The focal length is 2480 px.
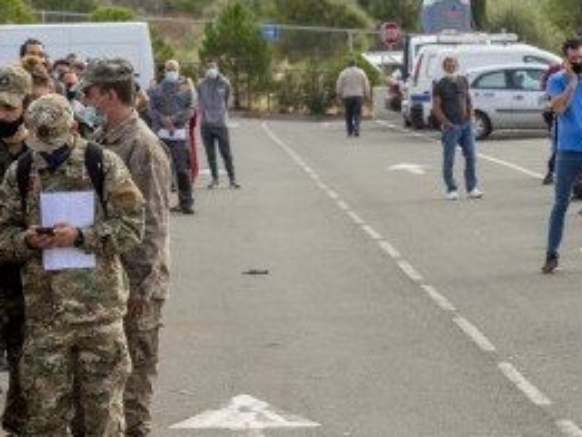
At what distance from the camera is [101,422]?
11367 millimetres

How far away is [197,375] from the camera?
1642cm

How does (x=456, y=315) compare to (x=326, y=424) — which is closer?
(x=326, y=424)

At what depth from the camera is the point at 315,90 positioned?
222 ft

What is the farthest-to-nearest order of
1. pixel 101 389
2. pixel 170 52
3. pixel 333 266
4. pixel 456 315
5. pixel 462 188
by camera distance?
1. pixel 170 52
2. pixel 462 188
3. pixel 333 266
4. pixel 456 315
5. pixel 101 389

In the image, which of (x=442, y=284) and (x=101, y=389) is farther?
(x=442, y=284)

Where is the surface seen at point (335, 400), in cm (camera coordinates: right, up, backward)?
(27, -111, -1519)

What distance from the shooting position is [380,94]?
211 ft

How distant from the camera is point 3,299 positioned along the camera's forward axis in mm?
11845

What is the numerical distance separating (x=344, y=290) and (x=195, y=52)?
56.6 meters

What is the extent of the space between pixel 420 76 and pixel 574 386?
40.3 m

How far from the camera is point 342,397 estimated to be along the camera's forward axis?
15.3 metres

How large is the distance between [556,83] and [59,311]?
64.8 ft

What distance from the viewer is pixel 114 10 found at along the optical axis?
7969 centimetres

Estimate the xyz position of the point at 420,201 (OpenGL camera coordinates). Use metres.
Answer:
(1.74, 0.23, -33.45)

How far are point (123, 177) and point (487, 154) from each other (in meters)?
34.5

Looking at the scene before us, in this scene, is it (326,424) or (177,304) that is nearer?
(326,424)

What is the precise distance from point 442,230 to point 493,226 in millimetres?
747

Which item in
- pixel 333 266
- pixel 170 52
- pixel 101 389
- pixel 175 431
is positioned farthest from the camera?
pixel 170 52

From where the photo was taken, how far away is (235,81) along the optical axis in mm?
69851

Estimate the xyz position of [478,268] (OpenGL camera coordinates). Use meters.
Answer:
(1.80, -0.48, -23.75)

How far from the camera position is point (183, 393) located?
15.6 meters

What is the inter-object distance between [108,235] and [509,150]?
36094 mm
